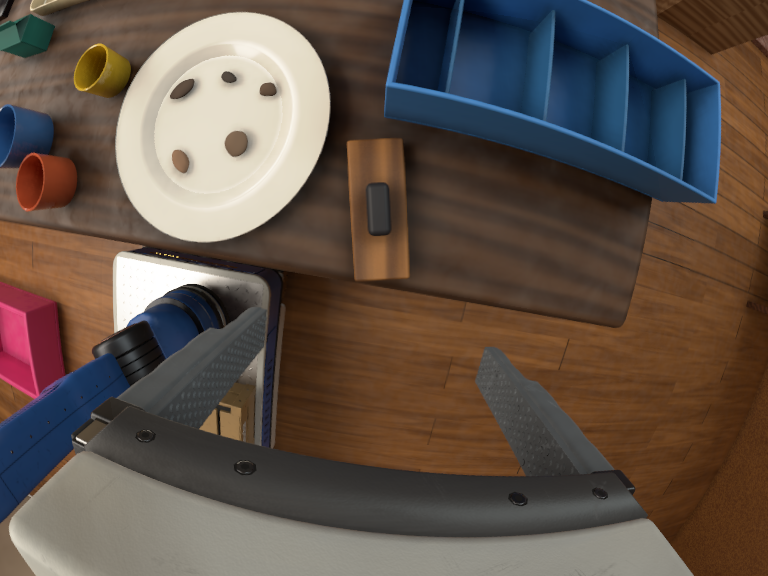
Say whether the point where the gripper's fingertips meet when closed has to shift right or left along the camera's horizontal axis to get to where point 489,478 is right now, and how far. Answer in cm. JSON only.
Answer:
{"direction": "right", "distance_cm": 3.0}

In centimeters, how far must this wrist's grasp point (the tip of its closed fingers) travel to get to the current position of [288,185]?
20.3

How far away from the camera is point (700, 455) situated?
1427mm

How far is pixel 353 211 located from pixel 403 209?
0.048 metres

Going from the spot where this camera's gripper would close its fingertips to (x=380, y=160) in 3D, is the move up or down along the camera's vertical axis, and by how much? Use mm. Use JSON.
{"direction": "up", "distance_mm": 157}

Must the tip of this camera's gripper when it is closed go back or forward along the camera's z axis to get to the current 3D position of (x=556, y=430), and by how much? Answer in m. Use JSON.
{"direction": "back", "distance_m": 0.088}

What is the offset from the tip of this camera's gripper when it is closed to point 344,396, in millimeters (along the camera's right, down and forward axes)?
(-138, 360, 1054)

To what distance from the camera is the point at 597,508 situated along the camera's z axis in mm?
62

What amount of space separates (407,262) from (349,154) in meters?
0.120

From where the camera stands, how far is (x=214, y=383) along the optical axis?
5.04 inches

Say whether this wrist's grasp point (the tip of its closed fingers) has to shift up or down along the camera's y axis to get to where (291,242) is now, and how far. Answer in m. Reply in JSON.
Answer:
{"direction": "up", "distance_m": 0.082}

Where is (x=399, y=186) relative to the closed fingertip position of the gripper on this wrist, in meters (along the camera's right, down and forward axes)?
(0.021, -0.132, 0.130)

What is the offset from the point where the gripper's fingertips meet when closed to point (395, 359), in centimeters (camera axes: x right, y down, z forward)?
(4.6, 21.4, 102.6)

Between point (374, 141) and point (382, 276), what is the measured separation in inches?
5.23

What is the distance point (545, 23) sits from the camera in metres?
0.262

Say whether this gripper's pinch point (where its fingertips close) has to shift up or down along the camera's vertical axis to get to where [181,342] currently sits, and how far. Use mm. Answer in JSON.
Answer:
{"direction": "down", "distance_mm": 84}

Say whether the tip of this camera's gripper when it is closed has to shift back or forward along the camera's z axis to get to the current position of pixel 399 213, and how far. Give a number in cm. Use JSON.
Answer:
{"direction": "forward", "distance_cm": 13.6}

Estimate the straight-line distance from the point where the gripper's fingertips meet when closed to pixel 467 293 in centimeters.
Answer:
19.5

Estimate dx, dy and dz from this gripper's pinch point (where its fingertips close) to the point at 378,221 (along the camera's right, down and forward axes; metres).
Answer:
(0.001, -0.095, 0.117)

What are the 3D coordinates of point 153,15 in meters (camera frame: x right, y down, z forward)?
(-0.291, -0.344, 0.293)
